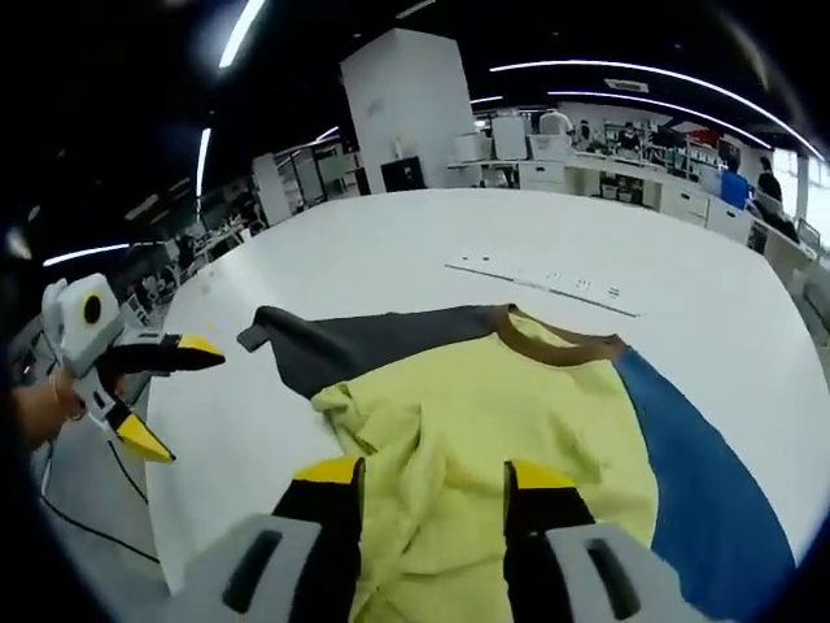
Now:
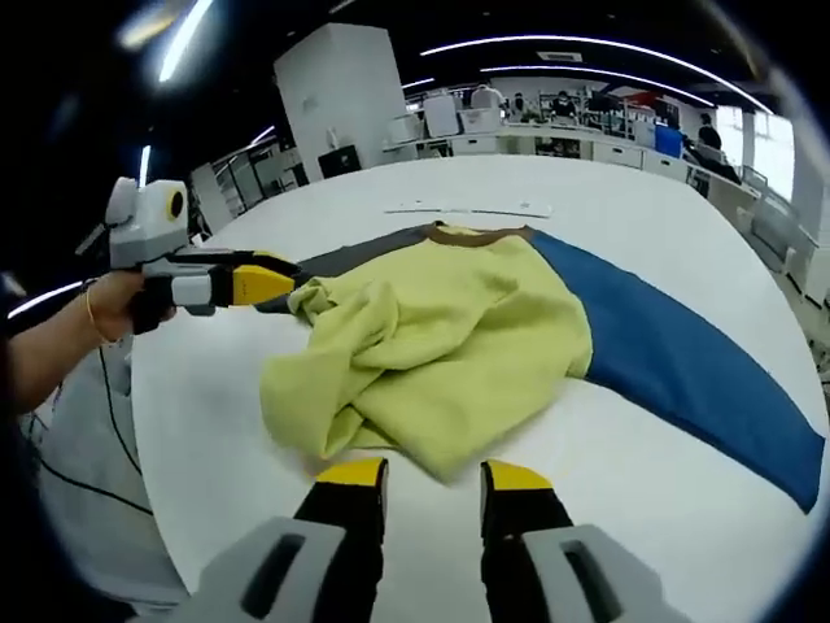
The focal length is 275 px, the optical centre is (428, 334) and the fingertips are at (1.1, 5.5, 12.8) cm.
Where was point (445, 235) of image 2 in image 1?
[518, 336]
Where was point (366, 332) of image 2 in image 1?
[402, 533]
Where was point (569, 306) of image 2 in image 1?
[645, 501]
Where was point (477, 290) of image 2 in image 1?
[550, 451]
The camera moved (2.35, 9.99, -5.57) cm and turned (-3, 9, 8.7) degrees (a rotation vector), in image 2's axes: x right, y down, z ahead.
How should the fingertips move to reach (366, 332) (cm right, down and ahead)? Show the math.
Same point in image 1: (402, 533)
Lens distortion: too large to triangulate
Estimated depth ~ 16.5 cm
Right of the camera = (x - centre x) * depth / focal length = (366 - 428) * 16.5 / 275 = -3.7 cm
Down from the camera = (y - centre y) * depth / focal length = (332 - 334) * 16.5 / 275 = -0.1 cm
Offset = (right, down, depth) - fingertips = (-3.7, -0.1, 16.5) - (1.1, 5.5, 12.8) = (-4.8, -5.6, 3.7) cm
Between the fingers? no
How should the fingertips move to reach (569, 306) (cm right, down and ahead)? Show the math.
Same point in image 1: (645, 501)
Lens distortion: too large to triangulate
Estimated depth ~ 18.8 cm
Right of the camera ~ 10.7 cm
Down from the camera ~ -2.1 cm
Offset = (right, down, depth) - fingertips = (10.7, -2.1, 18.8) - (1.1, 5.5, 12.8) = (9.6, -7.6, 6.0) cm
Between the fingers? no
